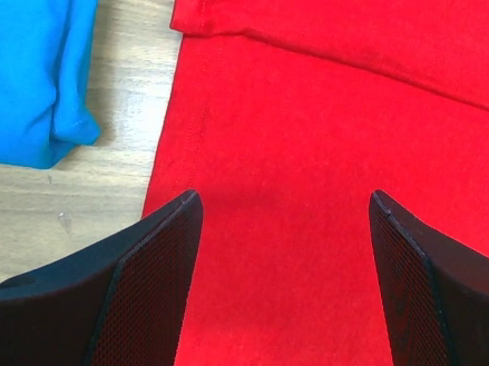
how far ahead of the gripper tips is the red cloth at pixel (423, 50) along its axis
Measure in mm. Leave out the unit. 115
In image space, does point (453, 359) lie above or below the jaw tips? below
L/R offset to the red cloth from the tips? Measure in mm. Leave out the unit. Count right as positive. 75
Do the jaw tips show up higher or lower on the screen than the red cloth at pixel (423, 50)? lower
